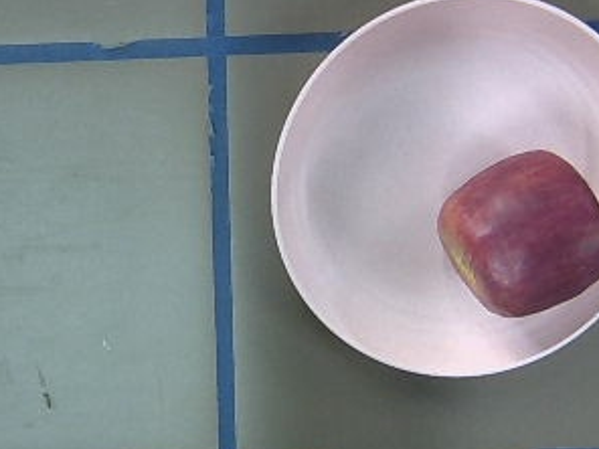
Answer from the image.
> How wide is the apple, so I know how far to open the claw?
It measures about 6.9 cm.
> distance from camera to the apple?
Estimated at 42.6 cm.
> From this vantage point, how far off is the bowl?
About 48.0 cm.
